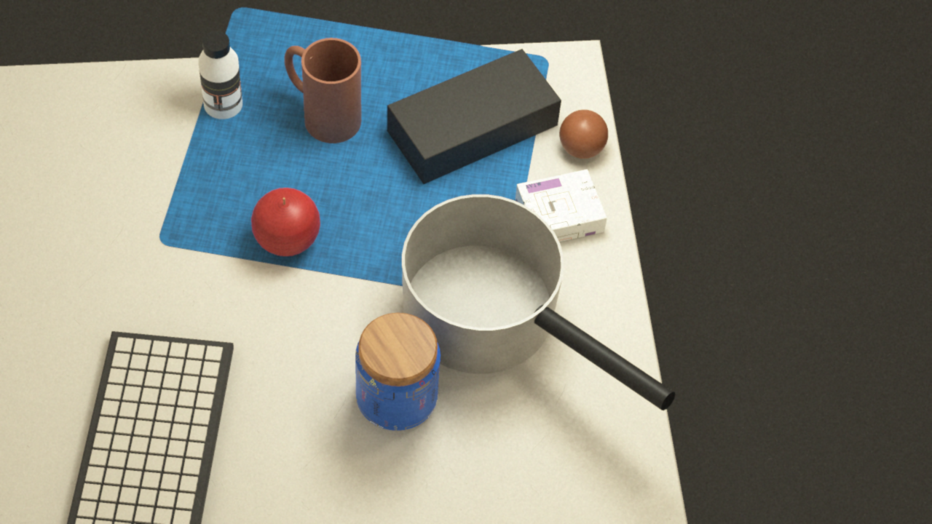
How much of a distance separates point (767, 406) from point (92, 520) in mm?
1181

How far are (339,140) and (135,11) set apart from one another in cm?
105.7

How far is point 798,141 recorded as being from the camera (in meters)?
2.794

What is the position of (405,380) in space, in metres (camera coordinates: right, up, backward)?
(-0.060, -0.118, -1.671)

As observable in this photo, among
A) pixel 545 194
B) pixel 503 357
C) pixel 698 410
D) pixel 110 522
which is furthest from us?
pixel 698 410

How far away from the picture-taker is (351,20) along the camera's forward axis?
9.487 feet

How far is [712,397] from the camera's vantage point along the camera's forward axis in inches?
99.31

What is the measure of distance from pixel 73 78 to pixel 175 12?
91.6 cm

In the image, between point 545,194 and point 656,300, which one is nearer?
point 545,194

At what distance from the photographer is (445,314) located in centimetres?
183.2

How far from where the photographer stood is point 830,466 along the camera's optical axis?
2.468 metres

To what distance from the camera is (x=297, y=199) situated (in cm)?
182.9

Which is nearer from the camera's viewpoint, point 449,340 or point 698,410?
point 449,340

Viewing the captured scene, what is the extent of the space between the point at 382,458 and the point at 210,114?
48.8 cm

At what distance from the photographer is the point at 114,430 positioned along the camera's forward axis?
67.99 inches

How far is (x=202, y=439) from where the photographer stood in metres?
1.722

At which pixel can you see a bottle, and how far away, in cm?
(220,76), 190.3 cm

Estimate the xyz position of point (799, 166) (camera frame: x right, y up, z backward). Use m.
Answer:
(0.548, 0.157, -2.766)
